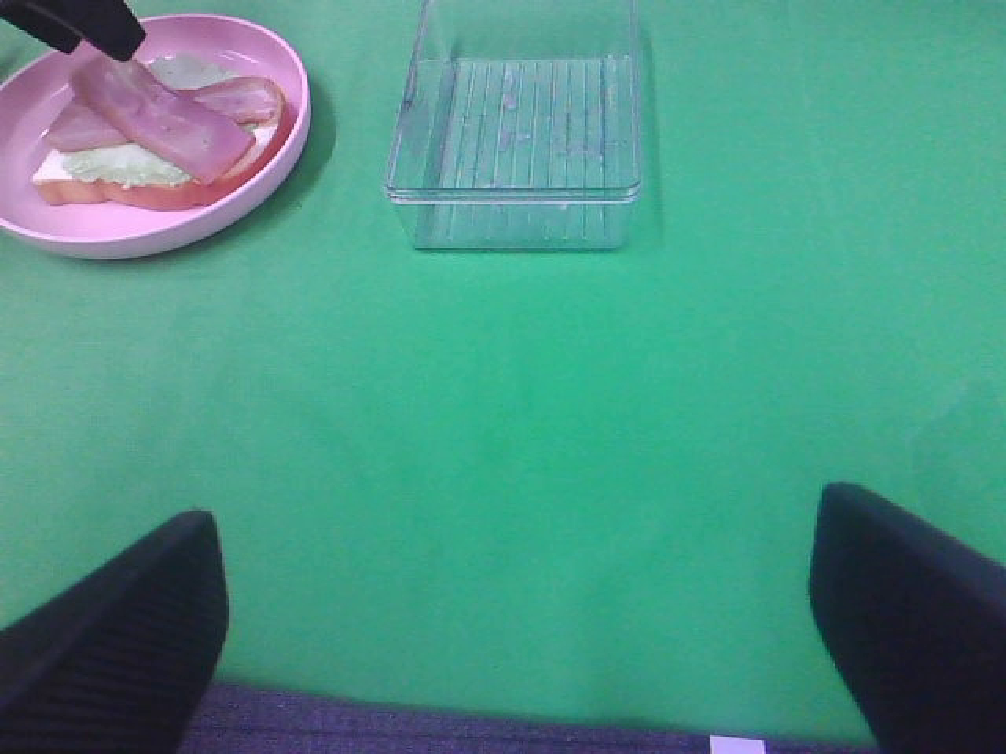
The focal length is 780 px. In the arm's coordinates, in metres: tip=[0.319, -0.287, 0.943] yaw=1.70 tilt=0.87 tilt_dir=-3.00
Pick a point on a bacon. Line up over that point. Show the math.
Bacon: pixel (165, 121)
Going straight down, the gripper lands at: (501, 691)
Error right in the picture ≈ -0.191 m
Error up in the picture ≈ 0.307 m
Picture right, in the arm's axes = (cos(yaw), sin(yaw)) = (cos(1.70), sin(1.70)) = (-0.129, 0.992)
Picture up, in the arm's axes = (-sin(yaw), cos(yaw)) = (-0.992, -0.129)
Move = error right * picture right + error up * picture up = -0.191 * (-0.129, 0.992) + 0.307 * (-0.992, -0.129) = (-0.280, -0.229) m
Goal = tip + move = (0.319, -0.287) + (-0.280, -0.229) = (0.039, -0.516) m
Length of the move = sqrt((-0.280)^2 + (-0.229)^2) = 0.362 m
Lined up before the move (within 0.02 m)? 0.362 >= 0.02, so no
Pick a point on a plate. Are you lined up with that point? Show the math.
Plate: pixel (91, 231)
Going straight down, the gripper lands at: (501, 691)
Error right in the picture ≈ -0.230 m
Error up in the picture ≈ 0.247 m
Picture right, in the arm's axes = (cos(yaw), sin(yaw)) = (cos(1.70), sin(1.70)) = (-0.129, 0.992)
Picture up, in the arm's axes = (-sin(yaw), cos(yaw)) = (-0.992, -0.129)
Move = error right * picture right + error up * picture up = -0.230 * (-0.129, 0.992) + 0.247 * (-0.992, -0.129) = (-0.215, -0.260) m
Goal = tip + move = (0.319, -0.287) + (-0.215, -0.260) = (0.104, -0.547) m
Length of the move = sqrt((-0.215)^2 + (-0.260)^2) = 0.337 m
Lined up (within 0.02 m)? 0.337 >= 0.02, so no
